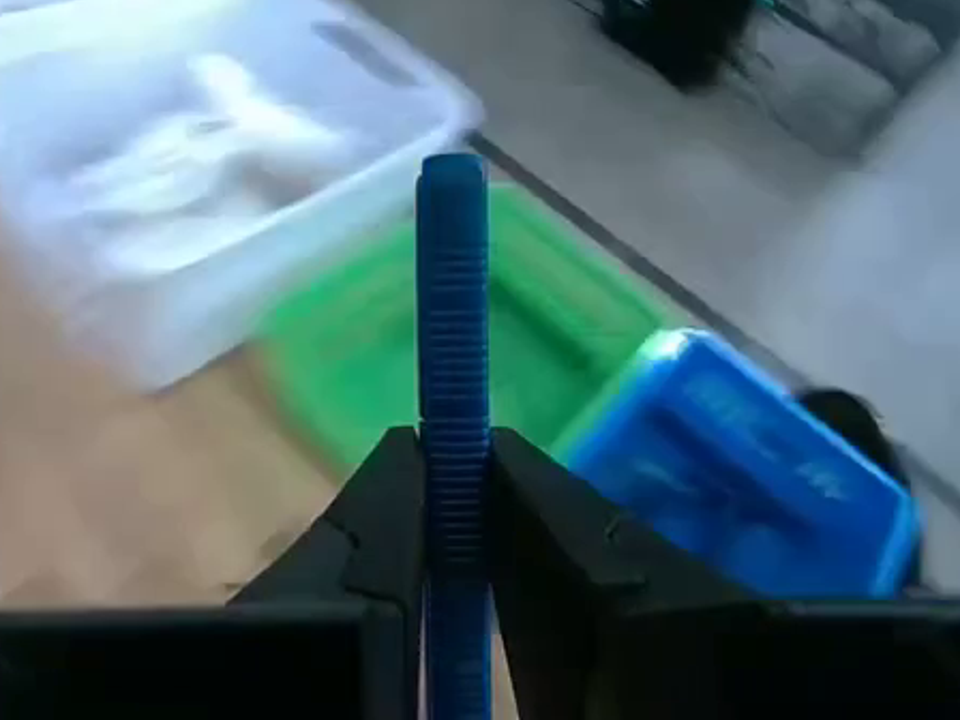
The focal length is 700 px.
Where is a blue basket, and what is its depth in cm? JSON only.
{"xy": [706, 453], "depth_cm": 32.3}
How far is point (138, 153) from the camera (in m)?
0.295
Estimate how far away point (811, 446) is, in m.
0.294
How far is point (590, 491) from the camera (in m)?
0.081
